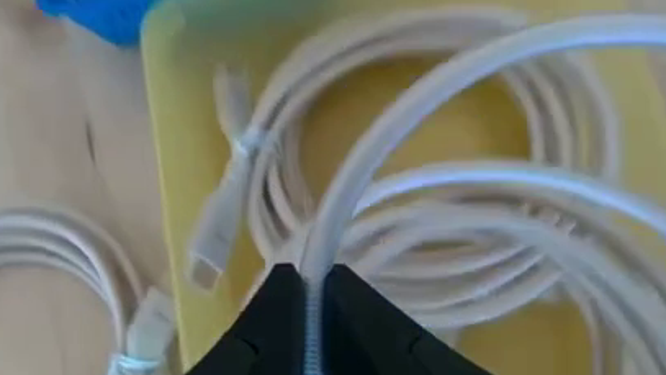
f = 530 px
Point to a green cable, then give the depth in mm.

There isn't a green cable in this view.

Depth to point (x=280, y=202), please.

From the lens, point (x=280, y=202) is about 215 mm away.

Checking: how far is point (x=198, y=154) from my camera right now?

The scene depth at point (x=198, y=154) is 219 mm.

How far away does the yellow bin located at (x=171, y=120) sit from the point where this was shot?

The photo places the yellow bin located at (x=171, y=120) at a depth of 212 mm.

